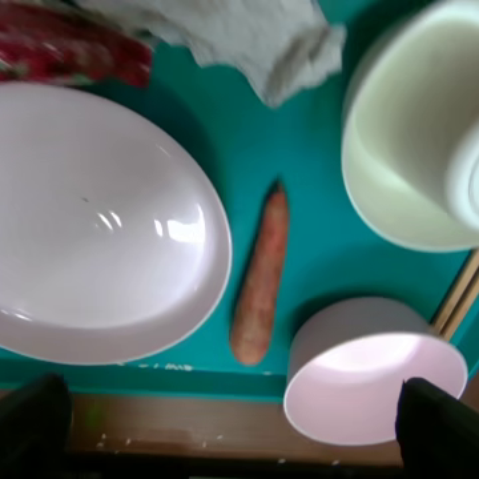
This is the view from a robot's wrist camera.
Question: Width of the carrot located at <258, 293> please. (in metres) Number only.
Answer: 0.019

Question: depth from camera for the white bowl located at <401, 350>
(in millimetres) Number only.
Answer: 327

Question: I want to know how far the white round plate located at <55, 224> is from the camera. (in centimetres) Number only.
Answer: 24.8

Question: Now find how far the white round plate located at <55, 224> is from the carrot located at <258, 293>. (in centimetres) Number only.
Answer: 12.5

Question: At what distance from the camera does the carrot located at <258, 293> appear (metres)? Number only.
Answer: 0.262

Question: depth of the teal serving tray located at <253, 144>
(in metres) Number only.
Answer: 0.231

